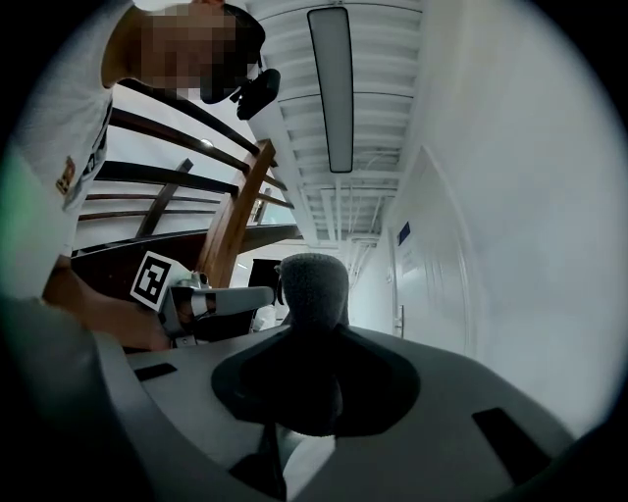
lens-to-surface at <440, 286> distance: 70 centimetres
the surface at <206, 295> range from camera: 15 centimetres
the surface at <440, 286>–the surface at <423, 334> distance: 37 centimetres
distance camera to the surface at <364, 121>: 109 centimetres
